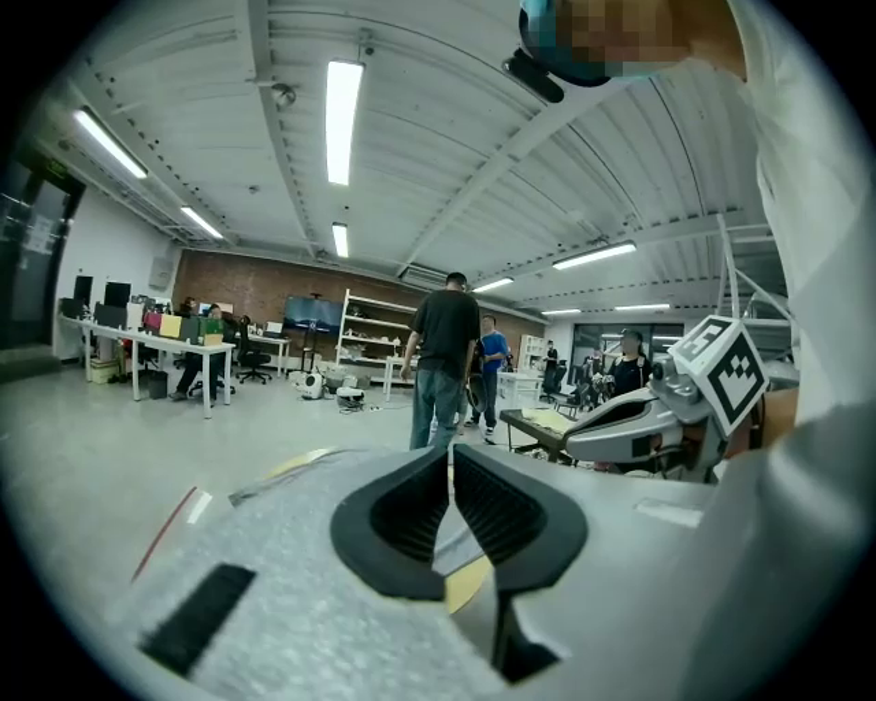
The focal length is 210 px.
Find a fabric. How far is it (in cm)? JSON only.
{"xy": [445, 319], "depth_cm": 147.7}
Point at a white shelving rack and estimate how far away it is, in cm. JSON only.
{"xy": [400, 329], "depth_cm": 488.3}
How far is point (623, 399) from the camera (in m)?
0.181
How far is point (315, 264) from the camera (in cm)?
407.4
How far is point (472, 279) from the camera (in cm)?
503.3
